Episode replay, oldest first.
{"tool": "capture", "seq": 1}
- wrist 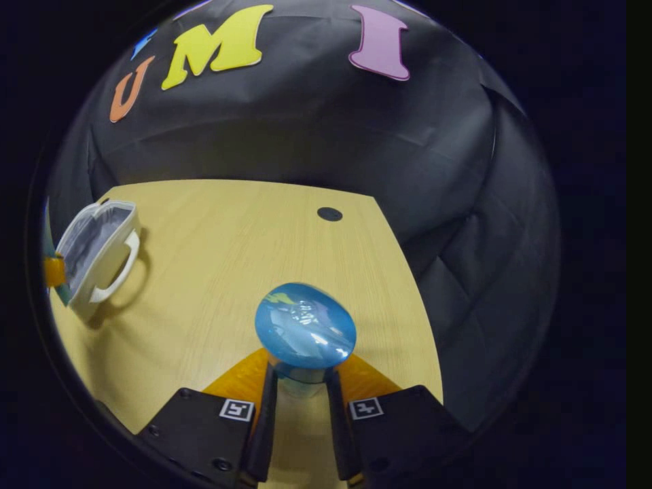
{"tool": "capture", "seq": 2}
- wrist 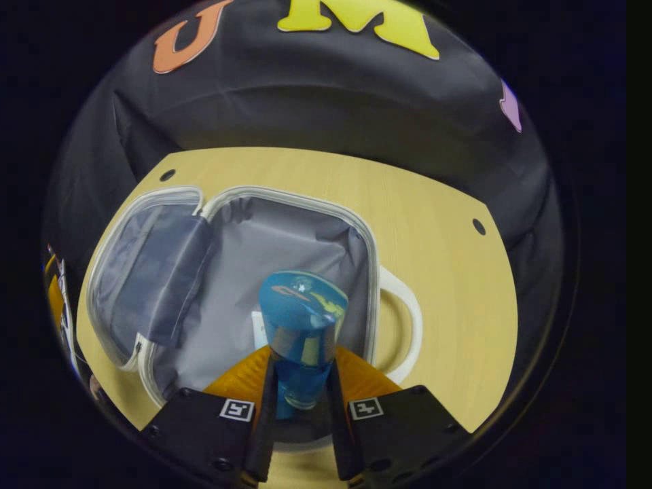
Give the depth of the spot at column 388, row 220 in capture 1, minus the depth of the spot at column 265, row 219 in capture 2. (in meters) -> 0.342 m
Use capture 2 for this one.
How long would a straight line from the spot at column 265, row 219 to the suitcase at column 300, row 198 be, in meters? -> 0.067 m
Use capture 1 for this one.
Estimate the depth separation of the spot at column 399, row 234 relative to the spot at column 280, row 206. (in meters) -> 0.233 m
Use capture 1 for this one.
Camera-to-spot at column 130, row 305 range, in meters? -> 0.184 m
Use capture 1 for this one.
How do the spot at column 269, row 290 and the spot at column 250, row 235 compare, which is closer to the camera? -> the spot at column 269, row 290
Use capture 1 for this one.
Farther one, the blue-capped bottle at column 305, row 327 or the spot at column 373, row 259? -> the spot at column 373, row 259
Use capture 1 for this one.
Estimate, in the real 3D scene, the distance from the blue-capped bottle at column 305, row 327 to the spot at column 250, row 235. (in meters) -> 0.296 m
